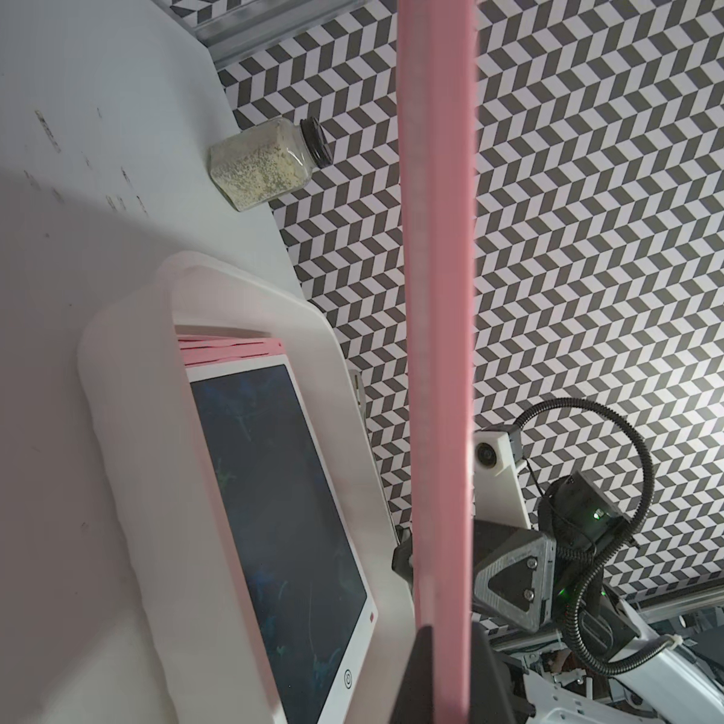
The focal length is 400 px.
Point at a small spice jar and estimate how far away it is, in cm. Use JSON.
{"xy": [265, 161], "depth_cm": 40.3}
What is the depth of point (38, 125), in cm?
23.5
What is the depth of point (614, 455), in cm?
71.0
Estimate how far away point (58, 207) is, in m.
0.23
